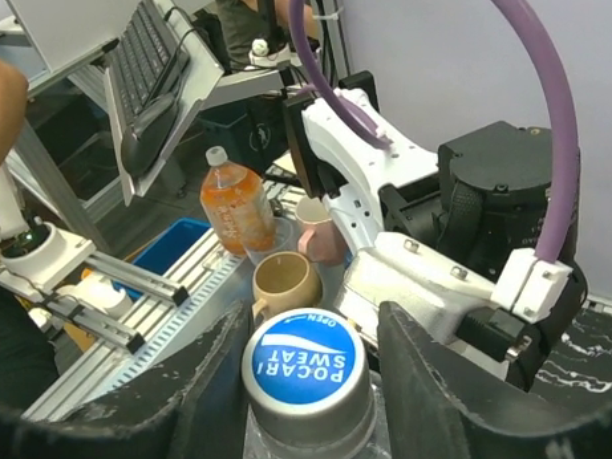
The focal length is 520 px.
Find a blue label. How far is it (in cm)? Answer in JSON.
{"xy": [304, 358], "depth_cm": 11.8}
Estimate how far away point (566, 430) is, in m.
0.039
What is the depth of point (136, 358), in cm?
81.7
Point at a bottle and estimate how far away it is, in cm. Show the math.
Location: (232, 196)
Edge pixels: (205, 210), (263, 190)
Apparent size = √((263 − 205)² + (210 − 190)²) = 61 px
Physical size ≈ 10.2 cm
Distance = focal length × physical size ÷ apparent size = 520 × 10.2 ÷ 61 = 87.0 cm
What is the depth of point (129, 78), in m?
0.730
